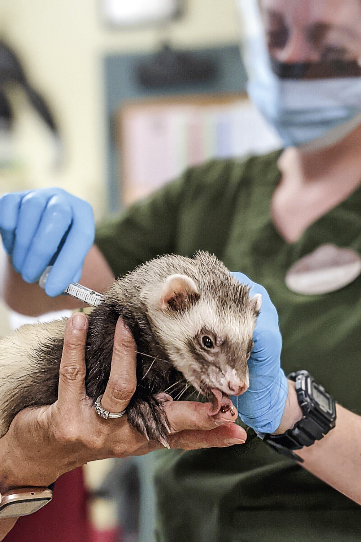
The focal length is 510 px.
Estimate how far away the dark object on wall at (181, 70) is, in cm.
206.2
